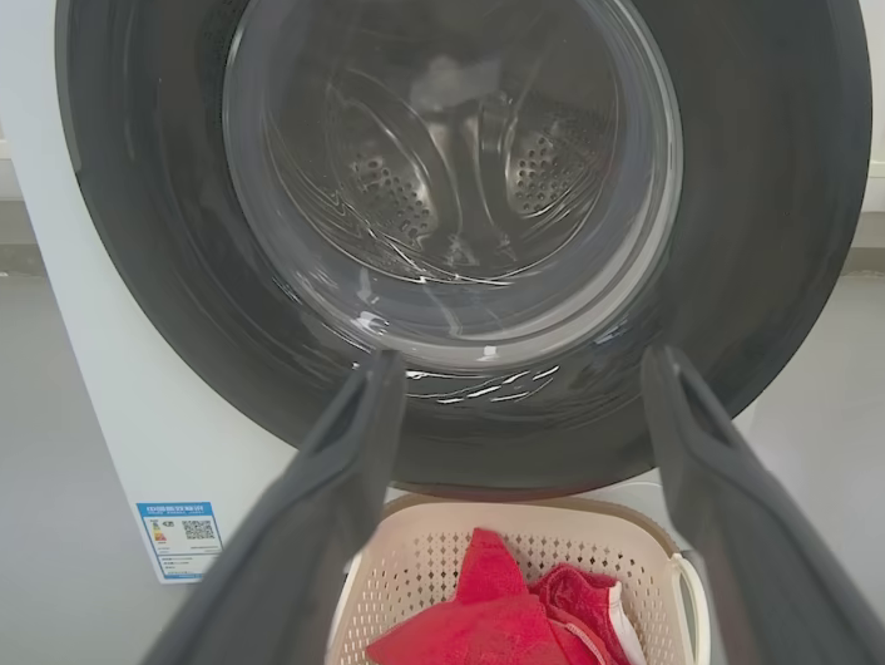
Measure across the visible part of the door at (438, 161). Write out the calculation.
Real size ≈ 45.7 cm
Opposite edges: (73, 161), (868, 161)
Size in the image = 868 - 73 = 795 px
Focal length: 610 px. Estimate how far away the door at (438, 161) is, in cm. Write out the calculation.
Depth = focal length · real size / size in the image = 610 · 45.7 / 795 = 35.1 cm
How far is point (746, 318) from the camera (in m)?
0.375
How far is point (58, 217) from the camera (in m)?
0.426
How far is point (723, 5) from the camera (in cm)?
31.5
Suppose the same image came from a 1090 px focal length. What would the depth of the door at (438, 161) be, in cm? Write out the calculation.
Depth = focal length · real size / size in the image = 1090 · 45.7 / 795 = 62.7 cm
